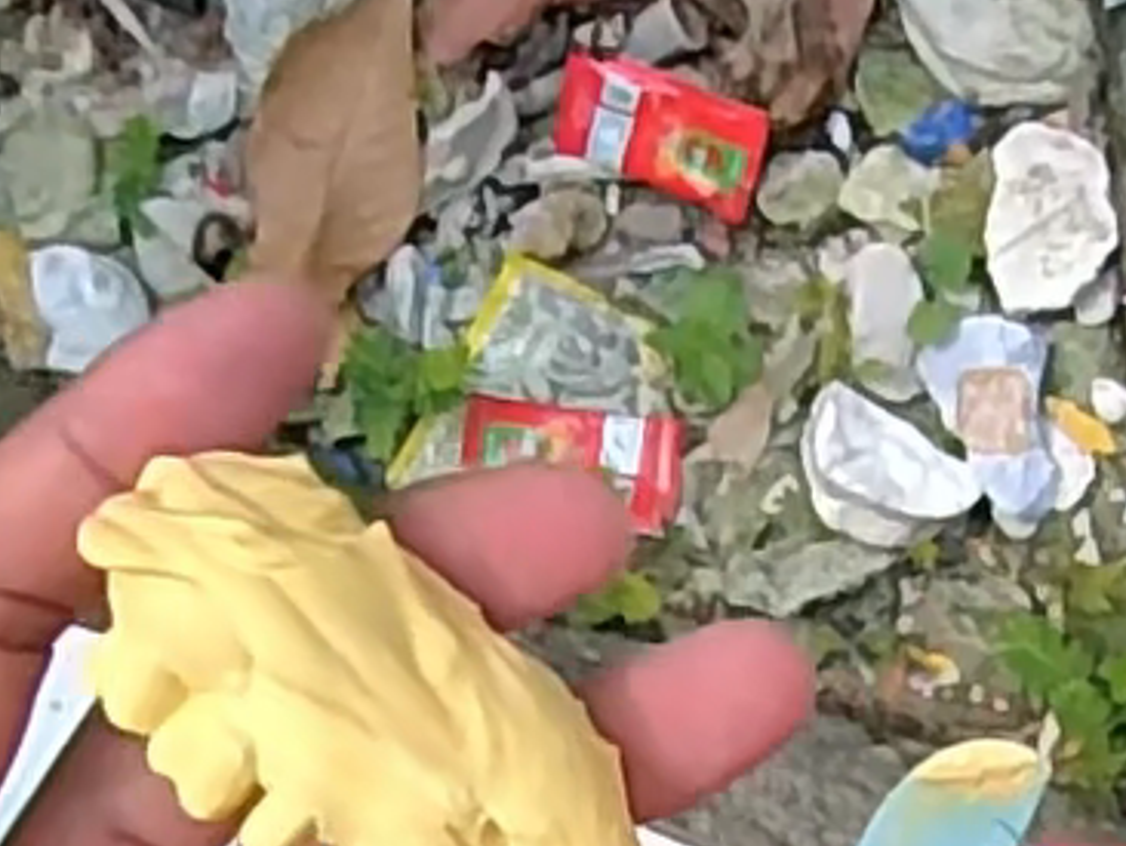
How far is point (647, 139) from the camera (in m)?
0.541
